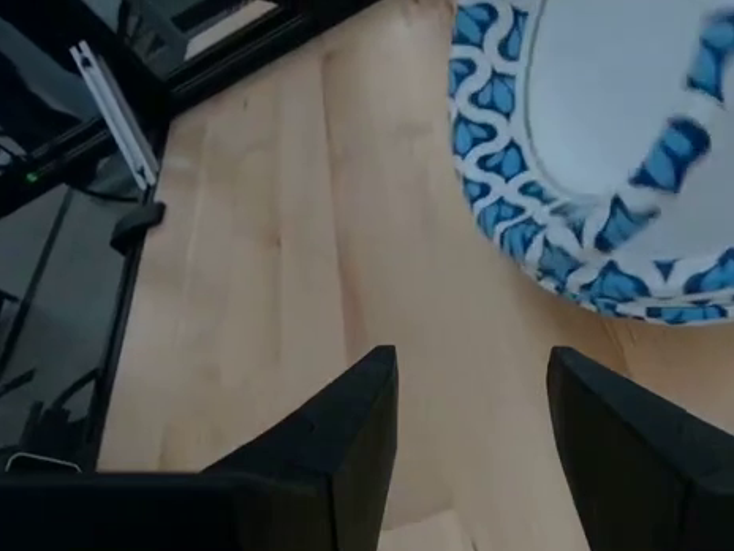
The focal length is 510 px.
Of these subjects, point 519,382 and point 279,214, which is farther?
point 279,214

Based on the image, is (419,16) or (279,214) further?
(419,16)

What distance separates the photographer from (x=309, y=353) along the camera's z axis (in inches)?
12.59

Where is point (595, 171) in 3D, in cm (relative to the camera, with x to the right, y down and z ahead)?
(11.5, -5.2, 24.8)

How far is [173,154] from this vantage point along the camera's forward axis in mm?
553

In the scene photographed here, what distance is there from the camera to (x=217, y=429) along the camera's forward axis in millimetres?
324

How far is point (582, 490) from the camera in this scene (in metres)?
0.08

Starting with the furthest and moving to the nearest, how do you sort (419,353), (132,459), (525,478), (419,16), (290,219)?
(419,16) → (290,219) → (132,459) → (419,353) → (525,478)

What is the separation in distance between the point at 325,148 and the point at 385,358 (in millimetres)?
352

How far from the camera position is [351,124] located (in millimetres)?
427

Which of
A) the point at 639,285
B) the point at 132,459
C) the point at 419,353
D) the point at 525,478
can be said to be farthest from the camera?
the point at 132,459

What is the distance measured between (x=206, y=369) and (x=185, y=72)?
1.249ft

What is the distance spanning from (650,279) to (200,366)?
0.29 metres

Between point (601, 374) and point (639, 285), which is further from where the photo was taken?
point (639, 285)

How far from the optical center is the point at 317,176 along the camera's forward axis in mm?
412

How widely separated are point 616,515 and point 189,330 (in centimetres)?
35.8

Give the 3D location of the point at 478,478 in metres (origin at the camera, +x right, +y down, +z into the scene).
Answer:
(0.051, 0.093, 0.230)

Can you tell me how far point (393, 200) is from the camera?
35.5 centimetres

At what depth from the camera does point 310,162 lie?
427 mm

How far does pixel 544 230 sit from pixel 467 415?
10.0 cm

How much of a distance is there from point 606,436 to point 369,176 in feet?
1.06

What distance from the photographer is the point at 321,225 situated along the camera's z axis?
1.237 ft

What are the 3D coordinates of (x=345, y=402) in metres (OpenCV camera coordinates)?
(-0.003, 0.019, 0.078)
